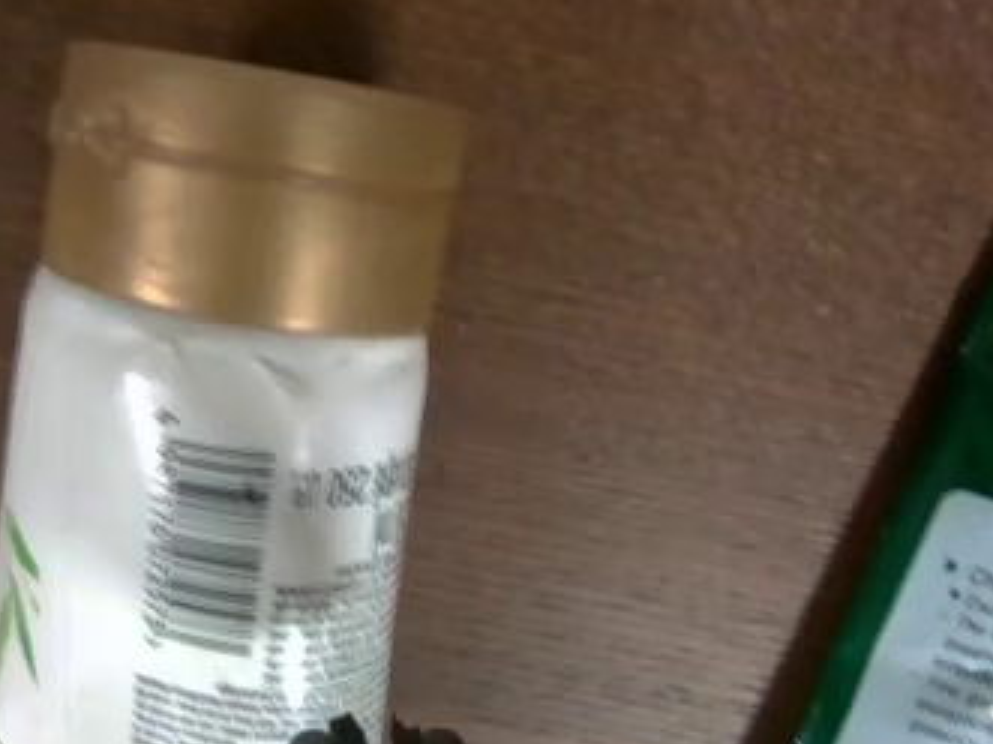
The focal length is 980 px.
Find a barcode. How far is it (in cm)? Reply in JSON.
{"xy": [214, 478], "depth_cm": 11.3}
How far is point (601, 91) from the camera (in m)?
0.14
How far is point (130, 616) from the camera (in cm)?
11.9
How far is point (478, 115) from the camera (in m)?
0.14
